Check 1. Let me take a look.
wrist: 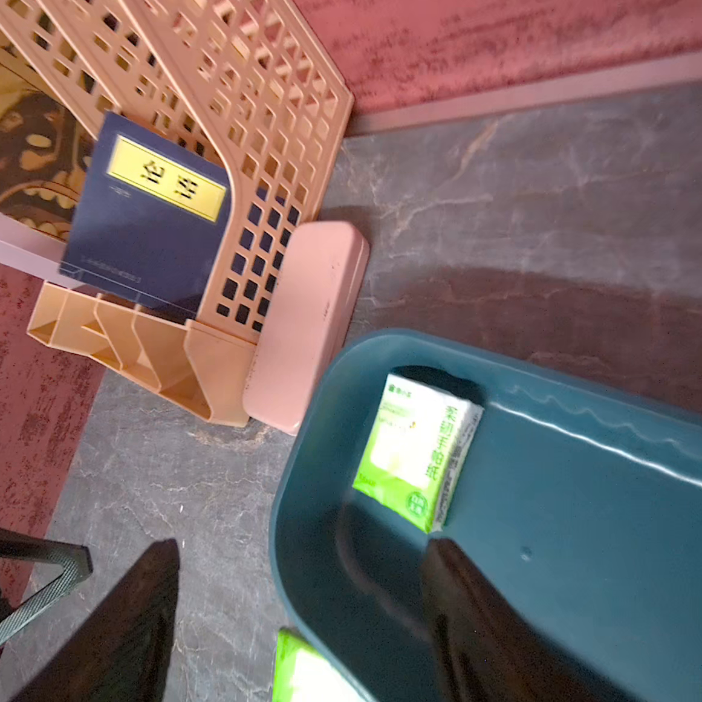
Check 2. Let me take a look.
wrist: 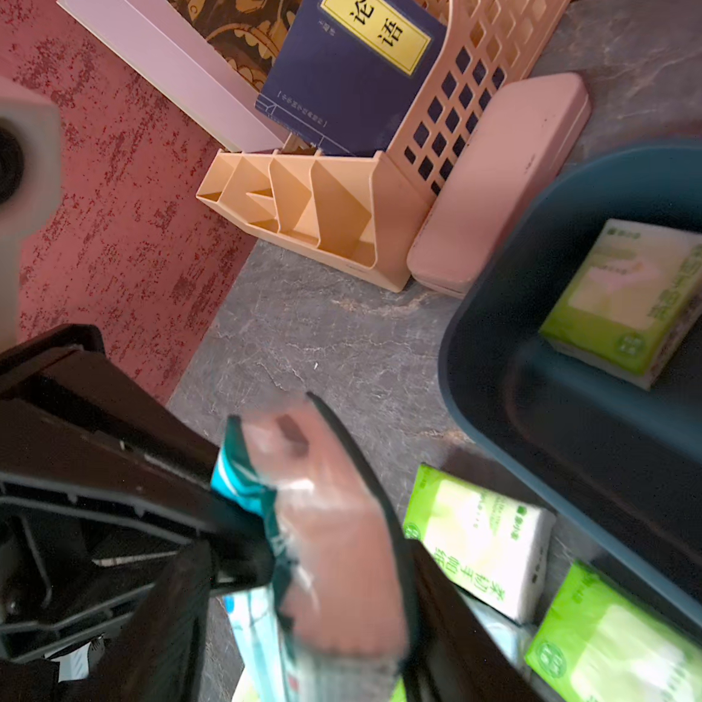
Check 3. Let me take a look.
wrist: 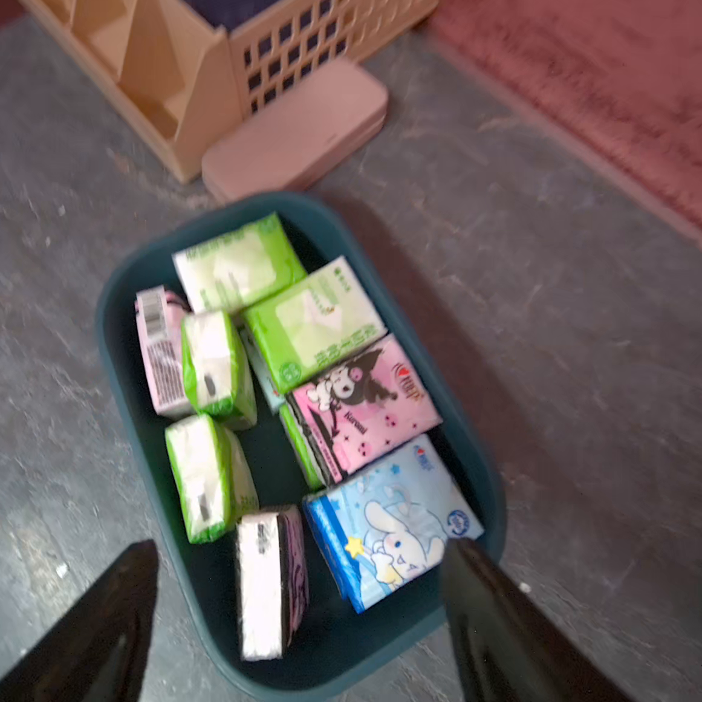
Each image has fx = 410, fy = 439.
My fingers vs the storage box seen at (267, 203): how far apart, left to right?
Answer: left by 0.020 m
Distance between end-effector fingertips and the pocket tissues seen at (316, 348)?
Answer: 0.150 m
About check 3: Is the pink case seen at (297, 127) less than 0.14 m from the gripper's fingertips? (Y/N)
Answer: N
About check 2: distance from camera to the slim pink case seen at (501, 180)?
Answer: 0.295 m
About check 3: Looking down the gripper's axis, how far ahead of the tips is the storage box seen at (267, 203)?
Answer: 0.214 m
